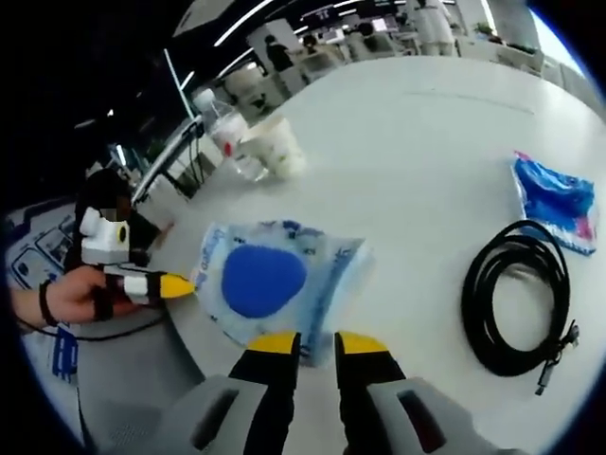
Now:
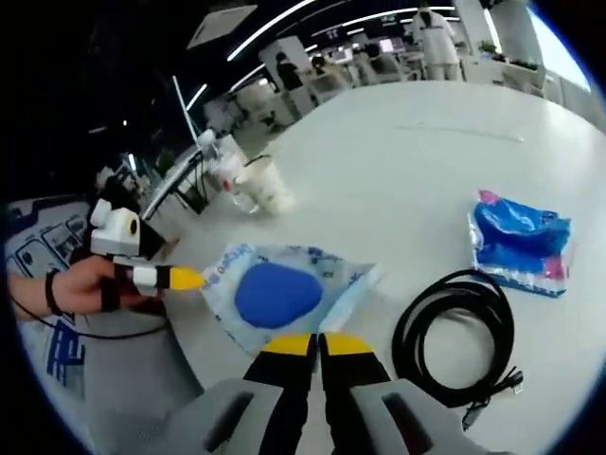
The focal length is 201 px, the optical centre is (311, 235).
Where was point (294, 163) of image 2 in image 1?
[300, 129]
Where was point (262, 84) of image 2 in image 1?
[250, 69]
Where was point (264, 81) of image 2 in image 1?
[253, 65]
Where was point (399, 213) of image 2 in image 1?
[434, 168]
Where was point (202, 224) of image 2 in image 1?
[195, 204]
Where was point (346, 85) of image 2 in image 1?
[338, 63]
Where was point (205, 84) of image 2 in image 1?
[193, 72]
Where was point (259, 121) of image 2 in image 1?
[250, 104]
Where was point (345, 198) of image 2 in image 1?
[369, 155]
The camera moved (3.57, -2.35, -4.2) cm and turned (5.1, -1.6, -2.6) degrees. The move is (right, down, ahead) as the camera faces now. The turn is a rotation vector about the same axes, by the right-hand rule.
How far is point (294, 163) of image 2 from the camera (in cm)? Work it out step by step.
In image 1: (300, 129)
Lens distortion: too large to triangulate
Depth: about 43.9 cm
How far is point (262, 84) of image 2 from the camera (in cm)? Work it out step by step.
In image 1: (250, 69)
Lens distortion: too large to triangulate
Depth: about 349.6 cm
